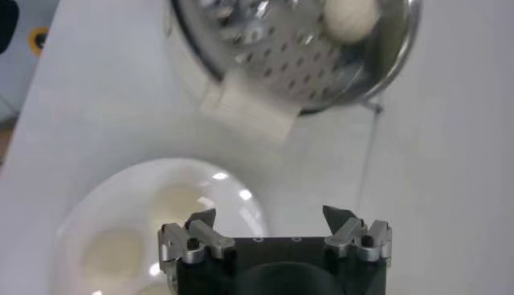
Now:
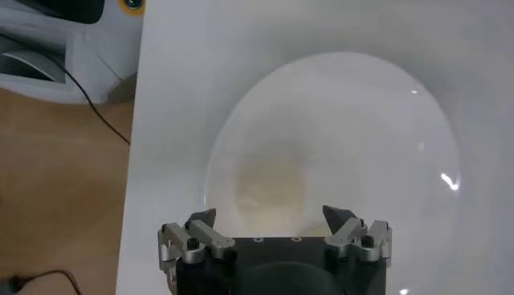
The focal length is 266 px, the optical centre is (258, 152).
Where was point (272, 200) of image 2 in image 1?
[119, 262]
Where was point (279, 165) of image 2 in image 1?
[128, 234]
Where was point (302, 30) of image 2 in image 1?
[161, 132]
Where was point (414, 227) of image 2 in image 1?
hidden
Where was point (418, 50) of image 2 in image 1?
[251, 152]
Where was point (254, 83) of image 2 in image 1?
[115, 169]
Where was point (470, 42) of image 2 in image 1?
[289, 150]
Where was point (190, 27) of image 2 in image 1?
[65, 121]
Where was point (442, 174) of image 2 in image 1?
hidden
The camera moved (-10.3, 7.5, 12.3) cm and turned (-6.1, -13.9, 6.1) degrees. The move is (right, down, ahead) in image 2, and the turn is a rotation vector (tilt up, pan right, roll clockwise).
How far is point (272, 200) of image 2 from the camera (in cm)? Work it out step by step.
Same point in image 1: (119, 262)
Lens distortion: small
Without the rotation = (119, 262) rotated by (6.1, 13.9, -6.1) degrees = (206, 232)
Shift in x = 206 - 272 = -66 px
Pixels from centre = 206 - 258 = -52 px
Depth = (focal length × move right - pixels from centre × move ahead) / shift = (266 × (-10.3) - (-52) × 12.3) / (-66) = (-2739.8 - (-639.6)) / (-66) = -2100.2 / (-66) = 31.8 cm
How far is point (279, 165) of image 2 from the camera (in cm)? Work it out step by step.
Same point in image 1: (128, 234)
Lens distortion: small
Without the rotation = (128, 234) rotated by (6.1, 13.9, -6.1) degrees = (210, 207)
Shift in x = 210 - 279 = -69 px
Pixels from centre = 210 - 258 = -48 px
Depth = (focal length × move right - pixels from centre × move ahead) / shift = (266 × (-10.3) - (-48) × 12.3) / (-69) = (-2739.8 - (-590.4)) / (-69) = -2149.4 / (-69) = 31.2 cm
